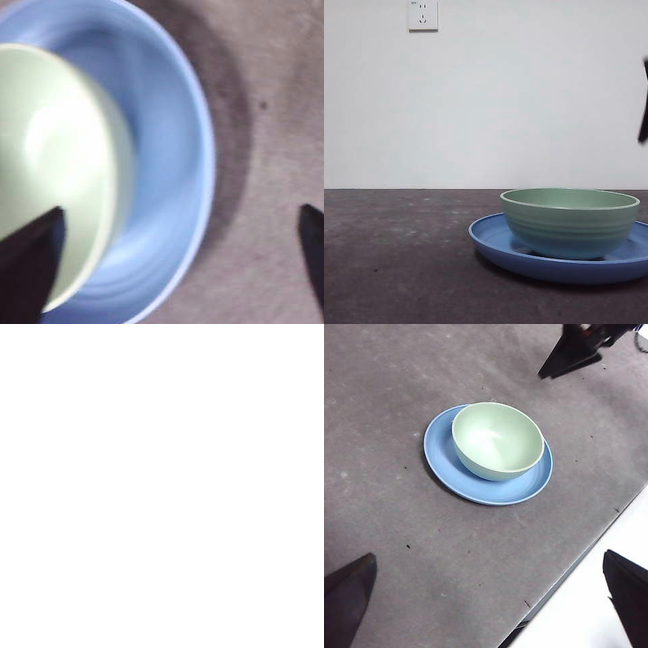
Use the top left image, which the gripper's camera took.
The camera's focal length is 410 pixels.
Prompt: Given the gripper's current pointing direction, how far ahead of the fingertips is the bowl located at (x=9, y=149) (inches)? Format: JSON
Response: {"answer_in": 5.6}

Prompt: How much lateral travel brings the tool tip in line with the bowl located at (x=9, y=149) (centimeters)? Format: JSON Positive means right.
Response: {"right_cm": -11.3}

